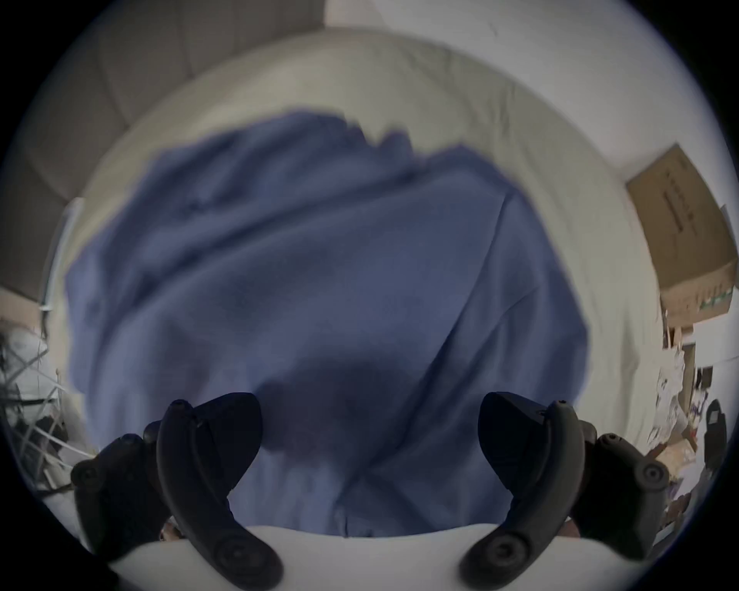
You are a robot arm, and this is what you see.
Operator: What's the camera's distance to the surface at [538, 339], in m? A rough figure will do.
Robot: 0.13
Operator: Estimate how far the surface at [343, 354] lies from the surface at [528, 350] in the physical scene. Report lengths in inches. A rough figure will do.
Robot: 5
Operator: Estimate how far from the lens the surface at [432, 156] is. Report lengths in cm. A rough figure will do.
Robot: 17
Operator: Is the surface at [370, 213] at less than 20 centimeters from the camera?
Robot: Yes
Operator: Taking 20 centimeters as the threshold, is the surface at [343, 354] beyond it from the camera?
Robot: No
